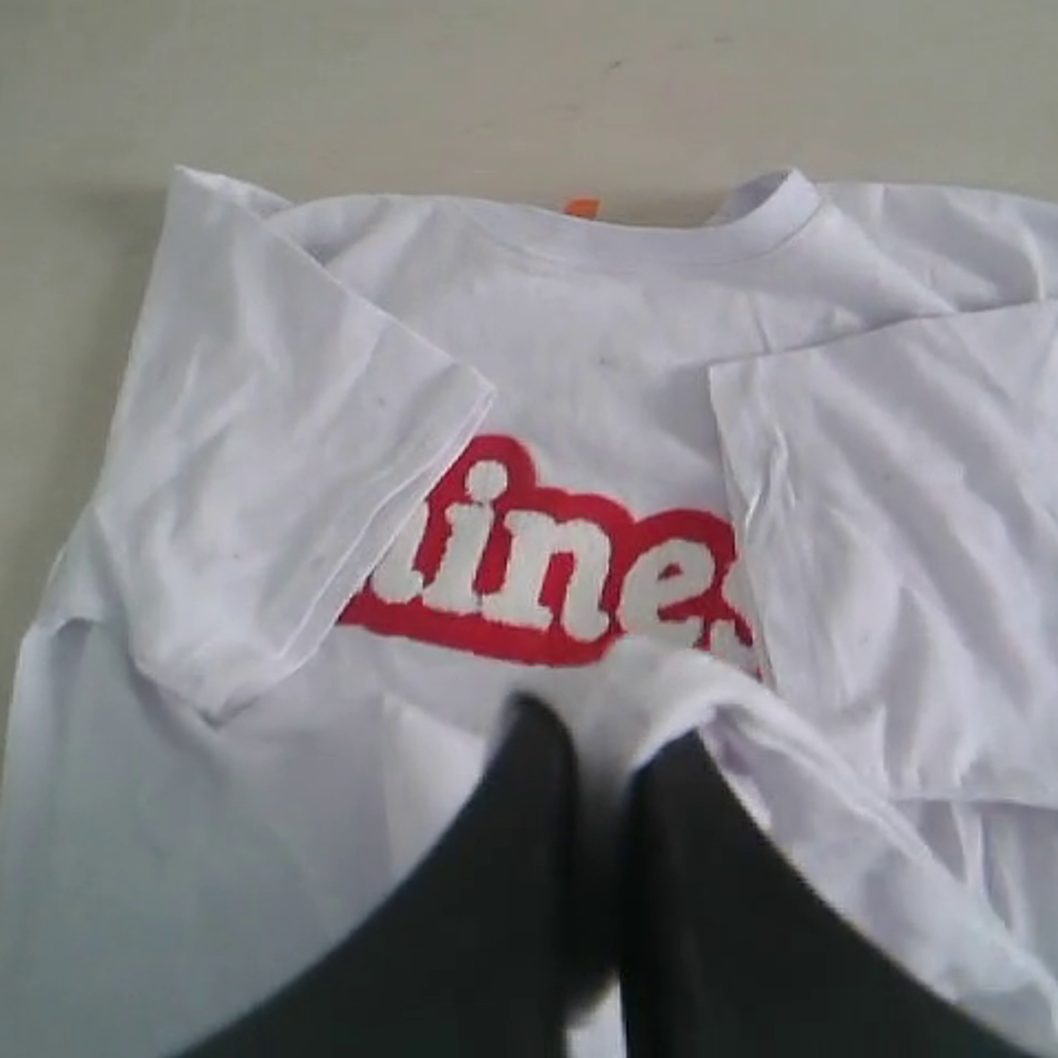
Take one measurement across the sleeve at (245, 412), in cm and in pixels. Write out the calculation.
Real size ≈ 16.2 cm
Opposite edges: (111, 597), (339, 283)
Size in pixels = √((339 − 111)² + (597 − 283)²) = 388 px
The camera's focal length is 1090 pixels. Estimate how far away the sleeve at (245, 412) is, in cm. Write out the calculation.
Depth = focal length × real size / size in pixels = 1090 × 16.2 / 388 = 45.5 cm
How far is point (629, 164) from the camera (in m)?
0.489
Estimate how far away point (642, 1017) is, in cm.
8.2
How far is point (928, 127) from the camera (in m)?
0.462
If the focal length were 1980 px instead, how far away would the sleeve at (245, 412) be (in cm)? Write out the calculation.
Depth = focal length × real size / size in pixels = 1980 × 16.2 / 388 = 82.7 cm
